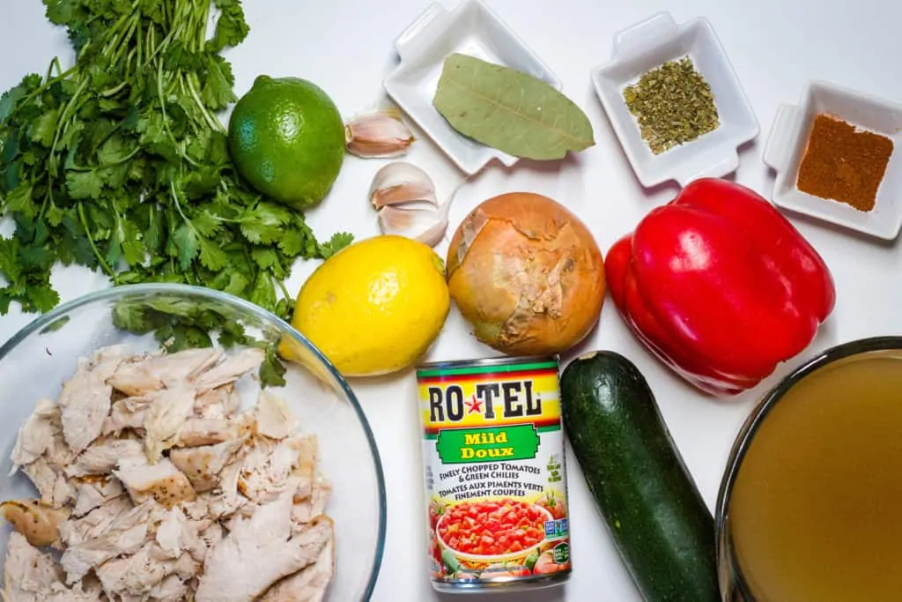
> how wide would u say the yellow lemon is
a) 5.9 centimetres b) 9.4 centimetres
a)
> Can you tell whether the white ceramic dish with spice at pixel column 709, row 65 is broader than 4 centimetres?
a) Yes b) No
a)
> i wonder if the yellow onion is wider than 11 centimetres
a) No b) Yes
a)
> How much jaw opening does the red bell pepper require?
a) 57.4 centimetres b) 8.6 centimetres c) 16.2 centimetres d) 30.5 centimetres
b)
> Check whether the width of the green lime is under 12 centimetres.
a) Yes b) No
a)
